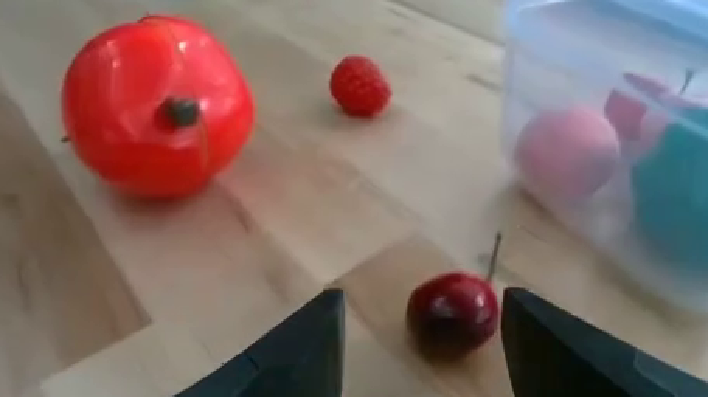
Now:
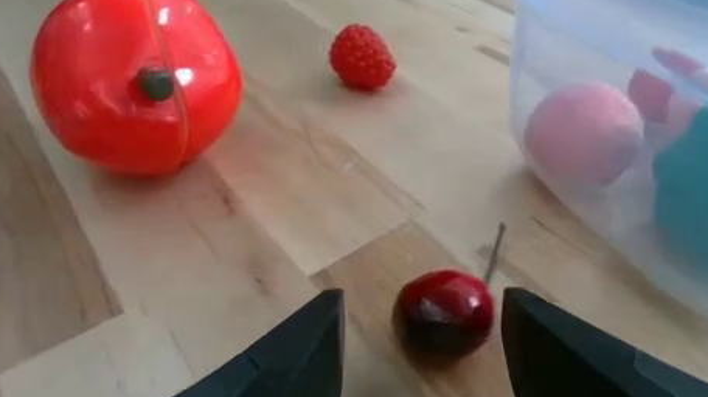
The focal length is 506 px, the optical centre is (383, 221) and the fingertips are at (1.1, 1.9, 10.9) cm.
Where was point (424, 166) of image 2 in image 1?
[423, 183]
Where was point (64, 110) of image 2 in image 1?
[94, 139]
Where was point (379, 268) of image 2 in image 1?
[389, 276]
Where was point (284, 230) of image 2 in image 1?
[298, 244]
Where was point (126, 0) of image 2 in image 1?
[151, 38]
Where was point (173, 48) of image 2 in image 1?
[193, 80]
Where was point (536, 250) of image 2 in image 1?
[530, 256]
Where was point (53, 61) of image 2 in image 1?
[84, 94]
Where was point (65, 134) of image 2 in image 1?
[94, 160]
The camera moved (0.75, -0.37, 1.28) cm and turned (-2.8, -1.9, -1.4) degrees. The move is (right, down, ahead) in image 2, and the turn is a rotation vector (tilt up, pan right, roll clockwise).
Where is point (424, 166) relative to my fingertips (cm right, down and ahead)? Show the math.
Same point in image 1: (423, 183)
Lens distortion: small
Without the rotation = (423, 183) rotated by (2.8, 1.9, 1.4) degrees = (441, 159)
Disparity in x = 441 - 424 = 17 px
Pixels from centre = 441 - 383 = 58 px
Depth = (focal length * move right - pixels from centre * move ahead) / disparity = (506 * 0.75 - 58 * 1.28) / 17 = (379.5 - 74.24) / 17 = 305.26 / 17 = 18.0 cm
Right of the camera = (x - centre x) * depth / focal length = (424 - 383) * 18.0 / 506 = 1.5 cm
Down from the camera = (y - centre y) * depth / focal length = (166 - 221) * 18.0 / 506 = -2.0 cm
From the fingertips = (right, down, depth) - fingertips = (1.5, -2.0, 18.0) - (1.1, 1.9, 10.9) = (0.4, -3.9, 7.1) cm
Between the fingers? no
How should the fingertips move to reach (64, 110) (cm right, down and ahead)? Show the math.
Same point in image 1: (94, 139)
Lens distortion: small
Without the rotation = (94, 139) rotated by (2.8, 1.9, 1.4) degrees = (116, 108)
Disparity in x = 116 - 64 = 52 px
Pixels from centre = 116 - 383 = -267 px
Depth = (focal length * move right - pixels from centre * move ahead) / disparity = (506 * 0.75 - (-267) * 1.28) / 52 = (379.5 - (-341.76)) / 52 = 721.26 / 52 = 13.9 cm
Right of the camera = (x - centre x) * depth / focal length = (64 - 383) * 13.9 / 506 = -8.8 cm
Down from the camera = (y - centre y) * depth / focal length = (110 - 221) * 13.9 / 506 = -3.0 cm
From the fingertips = (right, down, depth) - fingertips = (-8.8, -3.0, 13.9) - (1.1, 1.9, 10.9) = (-9.9, -4.9, 3.0) cm
Between the fingers? no
